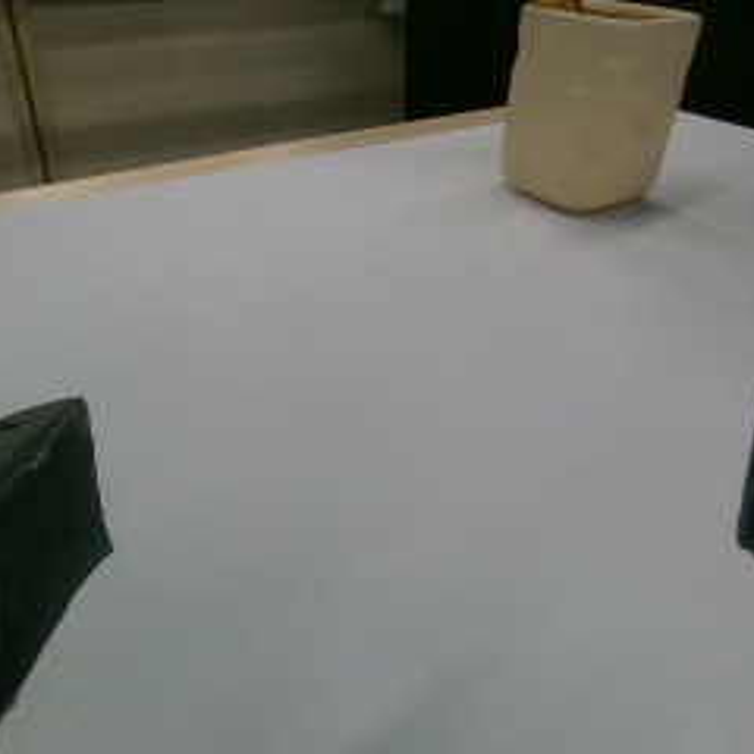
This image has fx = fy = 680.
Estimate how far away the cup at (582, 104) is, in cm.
40.5
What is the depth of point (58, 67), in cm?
134.7
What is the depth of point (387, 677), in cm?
16.7
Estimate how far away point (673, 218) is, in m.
0.424
